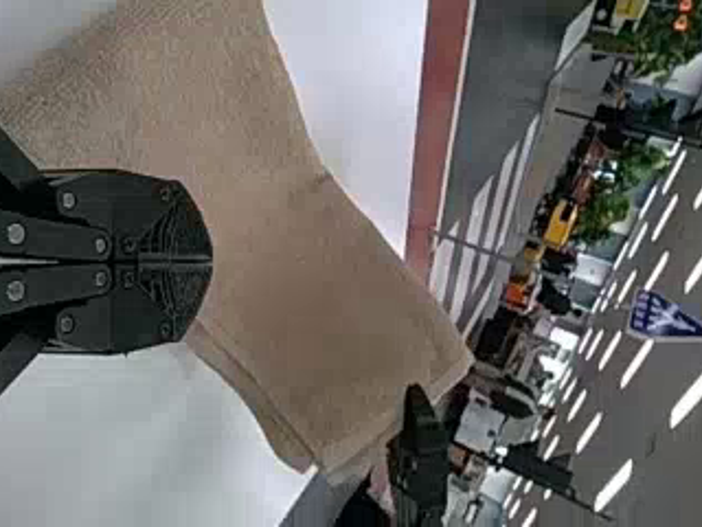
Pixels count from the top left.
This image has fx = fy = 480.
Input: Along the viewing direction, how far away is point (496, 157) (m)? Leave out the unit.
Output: 4.88
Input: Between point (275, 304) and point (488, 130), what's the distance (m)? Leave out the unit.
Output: 4.25
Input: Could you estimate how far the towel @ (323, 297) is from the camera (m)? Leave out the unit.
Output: 0.39
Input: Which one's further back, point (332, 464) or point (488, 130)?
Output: point (488, 130)
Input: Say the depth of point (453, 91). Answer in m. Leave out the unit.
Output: 3.15
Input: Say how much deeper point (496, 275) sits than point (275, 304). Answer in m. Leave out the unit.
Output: 7.58
